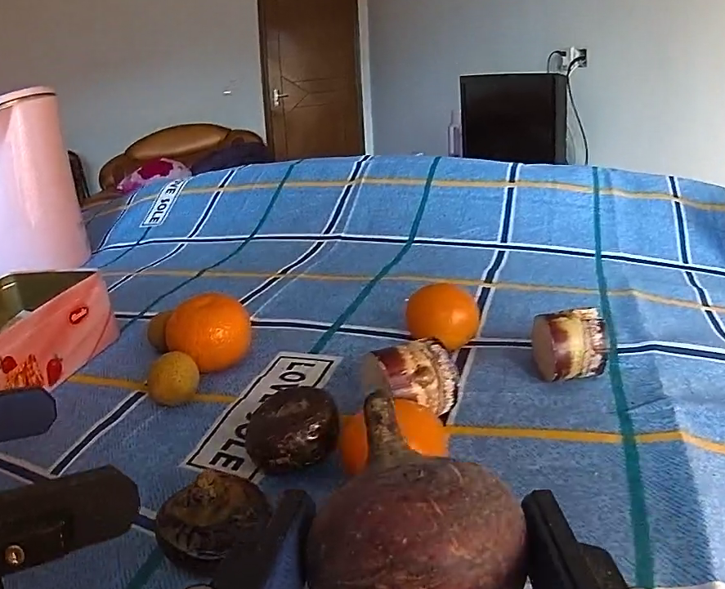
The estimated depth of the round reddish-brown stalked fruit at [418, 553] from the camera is 81 millimetres.
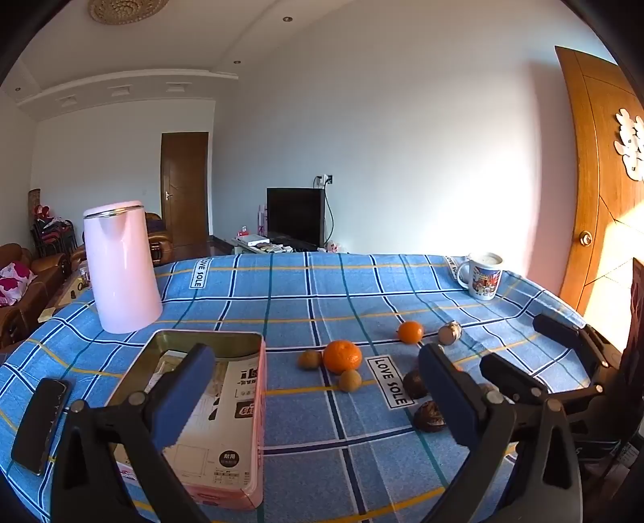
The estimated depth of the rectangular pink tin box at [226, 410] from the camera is 219 millimetres.
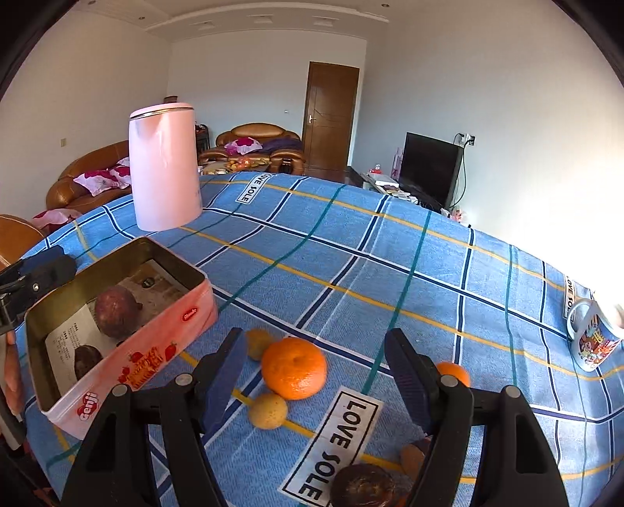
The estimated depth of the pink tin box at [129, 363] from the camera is 128 millimetres.
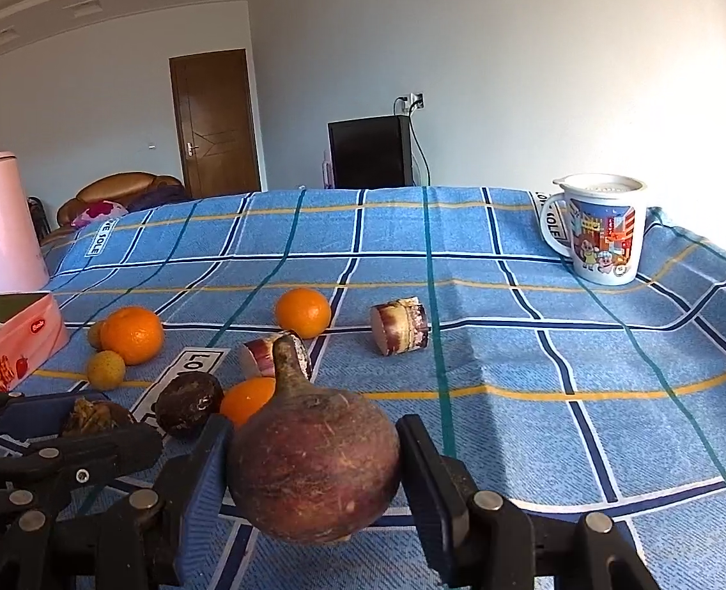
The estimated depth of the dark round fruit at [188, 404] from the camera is 172 millimetres.
